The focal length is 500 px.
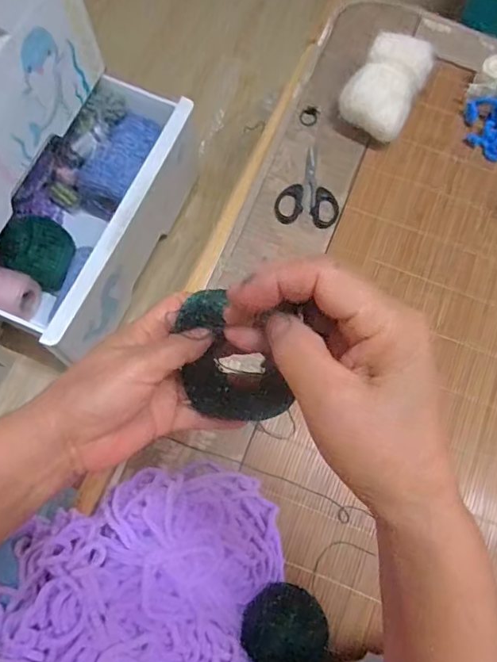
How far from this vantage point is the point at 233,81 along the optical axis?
1395mm

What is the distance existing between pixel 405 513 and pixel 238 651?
306 millimetres

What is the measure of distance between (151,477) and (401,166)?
491mm

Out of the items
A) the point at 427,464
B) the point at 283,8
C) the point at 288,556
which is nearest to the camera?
the point at 427,464

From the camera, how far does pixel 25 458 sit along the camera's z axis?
10.77 inches

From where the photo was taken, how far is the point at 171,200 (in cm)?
119.5

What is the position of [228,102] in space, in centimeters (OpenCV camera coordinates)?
(-5.0, -59.4, 136.4)

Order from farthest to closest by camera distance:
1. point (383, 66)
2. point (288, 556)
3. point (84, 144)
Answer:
point (84, 144)
point (383, 66)
point (288, 556)

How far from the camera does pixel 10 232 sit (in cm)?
100.7

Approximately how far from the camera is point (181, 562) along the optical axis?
1.356ft

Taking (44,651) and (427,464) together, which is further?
(44,651)

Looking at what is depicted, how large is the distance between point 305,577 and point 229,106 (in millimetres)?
1213

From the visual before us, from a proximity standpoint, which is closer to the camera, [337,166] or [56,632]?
[56,632]

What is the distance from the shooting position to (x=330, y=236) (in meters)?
0.619

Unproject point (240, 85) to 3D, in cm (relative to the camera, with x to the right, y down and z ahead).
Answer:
(-1.7, -64.9, 138.8)

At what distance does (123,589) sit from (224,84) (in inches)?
52.05

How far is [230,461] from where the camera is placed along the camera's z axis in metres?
0.529

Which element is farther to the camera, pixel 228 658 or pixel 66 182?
pixel 66 182

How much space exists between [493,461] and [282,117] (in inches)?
19.85

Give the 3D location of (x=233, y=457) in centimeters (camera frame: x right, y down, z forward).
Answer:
(-1.6, 13.8, 53.0)

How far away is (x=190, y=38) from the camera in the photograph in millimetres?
1476

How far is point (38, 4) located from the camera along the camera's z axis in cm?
84.5

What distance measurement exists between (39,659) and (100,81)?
1045mm
